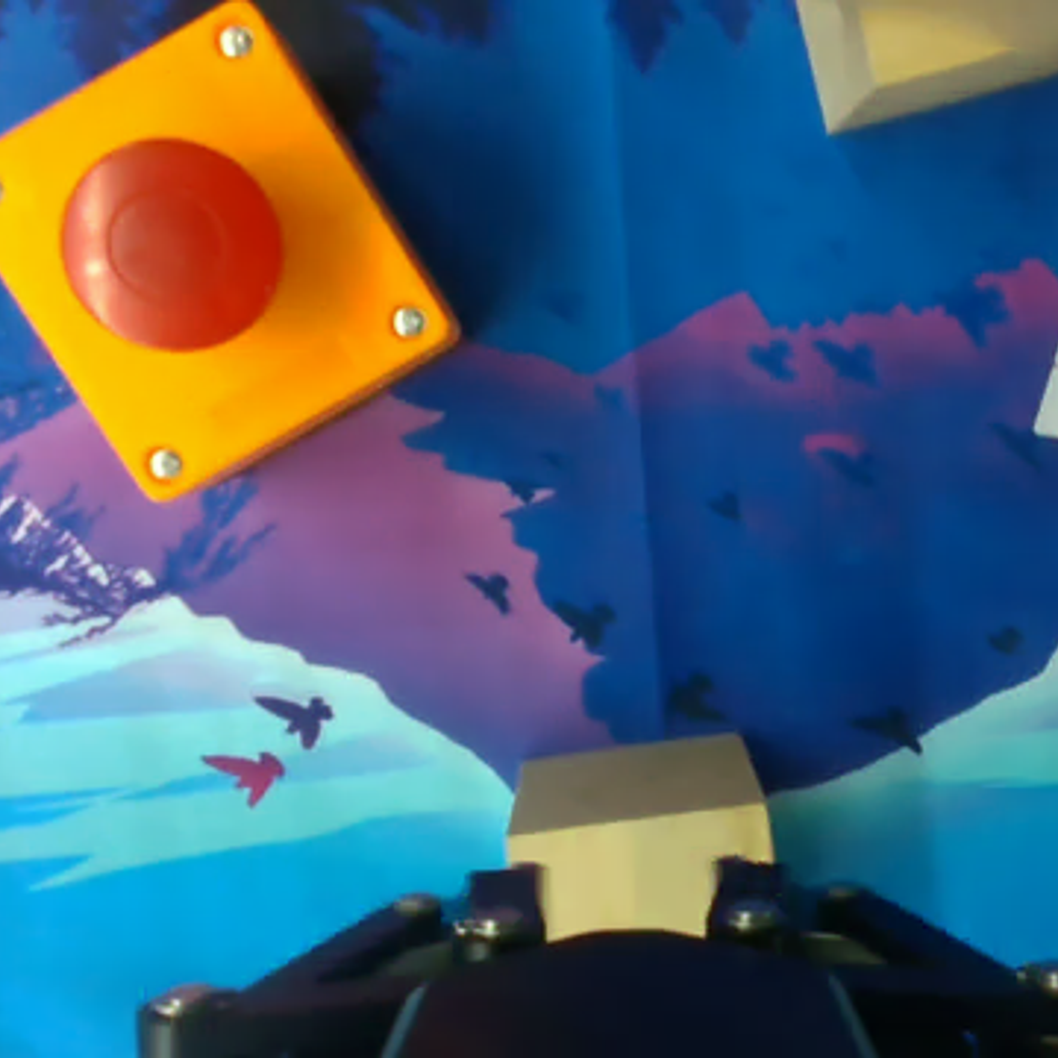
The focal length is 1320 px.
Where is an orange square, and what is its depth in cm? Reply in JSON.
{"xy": [201, 409], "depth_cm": 27.4}
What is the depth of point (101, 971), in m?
0.349
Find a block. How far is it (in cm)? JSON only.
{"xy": [630, 812], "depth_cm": 29.5}
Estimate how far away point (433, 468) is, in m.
0.340
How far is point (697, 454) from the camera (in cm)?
34.3
